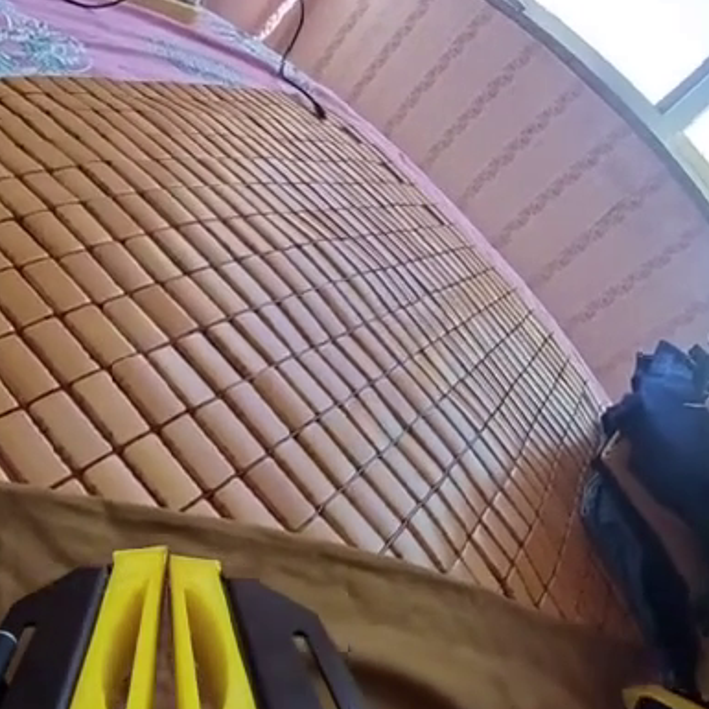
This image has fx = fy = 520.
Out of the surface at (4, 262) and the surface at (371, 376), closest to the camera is the surface at (4, 262).
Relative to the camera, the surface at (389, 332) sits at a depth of 458 mm.
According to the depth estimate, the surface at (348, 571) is 260 mm from the camera.
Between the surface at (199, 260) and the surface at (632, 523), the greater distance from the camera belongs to the surface at (632, 523).
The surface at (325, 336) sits 390 mm from the camera.
